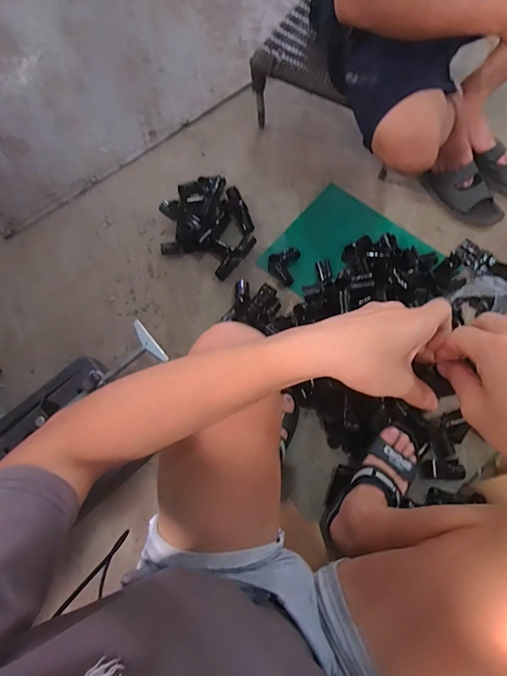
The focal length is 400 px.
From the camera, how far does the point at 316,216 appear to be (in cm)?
100.7

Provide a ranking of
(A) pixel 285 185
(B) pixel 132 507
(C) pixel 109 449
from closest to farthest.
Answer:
(C) pixel 109 449
(B) pixel 132 507
(A) pixel 285 185

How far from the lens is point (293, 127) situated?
3.634ft

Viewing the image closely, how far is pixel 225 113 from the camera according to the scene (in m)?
1.141

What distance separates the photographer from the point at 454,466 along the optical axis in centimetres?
80.2

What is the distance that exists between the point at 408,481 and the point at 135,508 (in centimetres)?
52.7

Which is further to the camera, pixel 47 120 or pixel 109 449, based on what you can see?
pixel 47 120

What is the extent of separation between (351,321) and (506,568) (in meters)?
0.262

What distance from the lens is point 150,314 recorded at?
940 millimetres

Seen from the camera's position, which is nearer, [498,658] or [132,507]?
[498,658]

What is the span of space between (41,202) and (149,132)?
1.143 feet

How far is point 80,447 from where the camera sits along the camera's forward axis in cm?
31.9

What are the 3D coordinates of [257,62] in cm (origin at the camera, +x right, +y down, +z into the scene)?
(1.0, -65.2, 94.3)

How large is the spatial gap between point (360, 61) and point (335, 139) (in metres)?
0.336

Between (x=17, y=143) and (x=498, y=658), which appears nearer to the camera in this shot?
(x=498, y=658)

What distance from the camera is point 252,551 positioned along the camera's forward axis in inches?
20.22

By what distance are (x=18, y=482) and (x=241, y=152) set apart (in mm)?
1021

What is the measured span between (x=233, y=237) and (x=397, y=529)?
2.392 feet

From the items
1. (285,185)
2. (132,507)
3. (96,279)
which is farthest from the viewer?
(285,185)

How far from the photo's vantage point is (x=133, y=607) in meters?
0.323

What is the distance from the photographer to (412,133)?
0.678 meters

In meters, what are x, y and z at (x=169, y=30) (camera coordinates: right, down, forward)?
(-0.261, -0.953, 1.232)

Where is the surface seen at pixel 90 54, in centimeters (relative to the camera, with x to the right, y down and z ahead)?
(-49.6, -86.2, 121.0)
